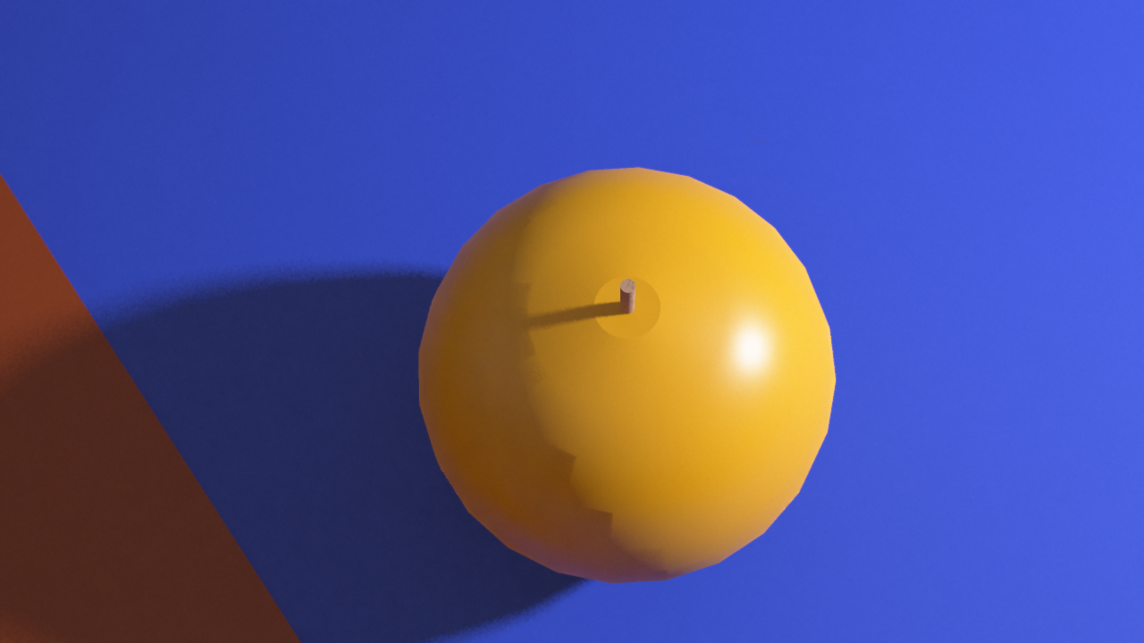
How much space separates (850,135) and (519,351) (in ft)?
0.417

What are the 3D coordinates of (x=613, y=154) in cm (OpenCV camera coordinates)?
(1.0, -3.9, 35.8)

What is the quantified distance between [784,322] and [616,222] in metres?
0.035

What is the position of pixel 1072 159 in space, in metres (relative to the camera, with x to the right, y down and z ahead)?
(0.116, -0.038, 0.355)

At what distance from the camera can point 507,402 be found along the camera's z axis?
0.268m

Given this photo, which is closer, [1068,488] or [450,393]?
[450,393]

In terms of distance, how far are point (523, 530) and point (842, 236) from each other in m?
0.115

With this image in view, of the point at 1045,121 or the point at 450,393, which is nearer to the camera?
the point at 450,393

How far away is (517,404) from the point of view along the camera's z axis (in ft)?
0.876

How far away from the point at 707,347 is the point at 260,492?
0.386 ft

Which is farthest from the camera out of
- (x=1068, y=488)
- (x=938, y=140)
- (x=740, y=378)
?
(x=938, y=140)

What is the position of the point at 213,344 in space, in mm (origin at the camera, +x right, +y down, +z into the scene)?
(-80, 5, 345)

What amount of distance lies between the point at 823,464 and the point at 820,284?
42 mm

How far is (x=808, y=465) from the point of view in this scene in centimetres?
28.6

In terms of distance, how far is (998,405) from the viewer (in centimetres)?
33.5

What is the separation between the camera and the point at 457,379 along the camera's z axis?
0.276m

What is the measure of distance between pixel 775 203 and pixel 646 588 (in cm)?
9.4

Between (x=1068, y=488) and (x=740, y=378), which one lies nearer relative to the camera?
(x=740, y=378)

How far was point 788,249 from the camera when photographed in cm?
29.1

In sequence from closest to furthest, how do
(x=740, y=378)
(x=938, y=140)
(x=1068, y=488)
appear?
(x=740, y=378)
(x=1068, y=488)
(x=938, y=140)

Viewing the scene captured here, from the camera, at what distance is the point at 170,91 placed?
36.7 cm

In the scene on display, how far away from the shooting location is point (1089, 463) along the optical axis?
330 mm

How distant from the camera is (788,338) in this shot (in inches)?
10.78
